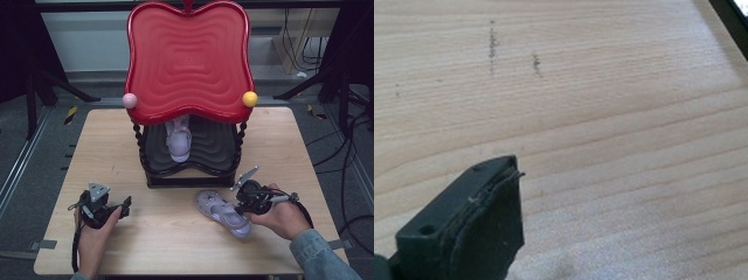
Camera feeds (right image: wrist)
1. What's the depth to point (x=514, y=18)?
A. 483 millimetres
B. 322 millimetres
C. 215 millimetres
C. 215 millimetres
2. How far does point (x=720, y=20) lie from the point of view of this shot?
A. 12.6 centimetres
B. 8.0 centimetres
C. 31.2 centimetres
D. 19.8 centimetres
D. 19.8 centimetres
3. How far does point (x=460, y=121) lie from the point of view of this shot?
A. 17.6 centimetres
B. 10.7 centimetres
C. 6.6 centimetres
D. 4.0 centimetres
A. 17.6 centimetres
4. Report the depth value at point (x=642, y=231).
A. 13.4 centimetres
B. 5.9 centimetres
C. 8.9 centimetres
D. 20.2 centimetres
A. 13.4 centimetres
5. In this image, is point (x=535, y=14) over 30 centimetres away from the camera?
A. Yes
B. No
B. No
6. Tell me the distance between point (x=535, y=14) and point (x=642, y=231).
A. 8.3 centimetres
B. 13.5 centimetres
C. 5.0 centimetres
B. 13.5 centimetres
